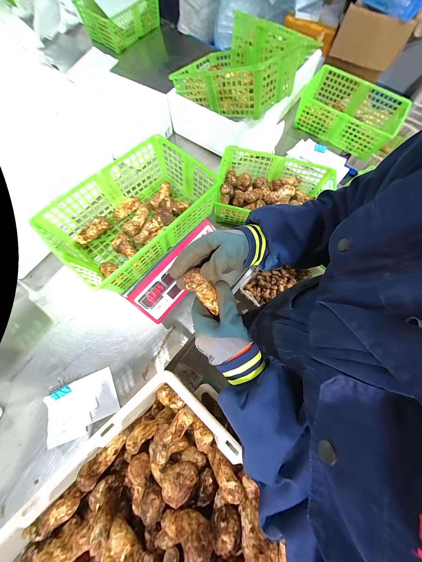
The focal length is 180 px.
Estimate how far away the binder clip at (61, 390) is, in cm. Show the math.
Edge pixels: (50, 397), (69, 386)
True span: about 5.2 cm
Apparent span = sqrt((69 - 50)^2 + (397 - 386)^2) = 22 px
Depth = focal length * true span / apparent span = 180 * 5.2 / 22 = 42.5 cm
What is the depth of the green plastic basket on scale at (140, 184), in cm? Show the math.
Edge pixels: (66, 266), (188, 153)
True span: about 38.8 cm
Apparent span = sqrt((188 - 66)^2 + (266 - 153)^2) = 166 px
Depth = focal length * true span / apparent span = 180 * 38.8 / 166 = 42.1 cm
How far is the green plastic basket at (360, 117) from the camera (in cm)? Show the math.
Edge pixels: (302, 93), (397, 133)
True span: about 38.5 cm
Apparent span = sqrt((397 - 302)^2 + (133 - 93)^2) = 103 px
Depth = focal length * true span / apparent span = 180 * 38.5 / 103 = 67.3 cm
